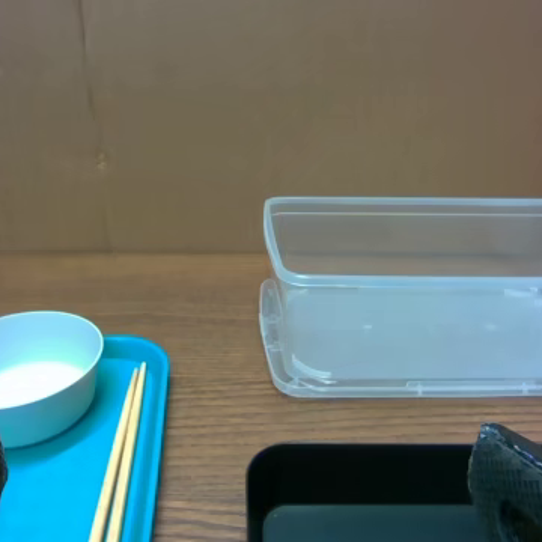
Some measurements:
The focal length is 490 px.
Lining the jaws up with the black tray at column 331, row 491 requires a translation of 0.056 m right and 0.168 m down.
Seen from the wrist camera, the white bowl at column 9, row 375 is offset from the fingertips by 0.184 m left.
To be level with the white bowl at column 9, row 375, the gripper must still advance 0.249 m.
The forward offset of the black tray from the gripper's fingertips along the gripper's pointing direction is 0.136 m.
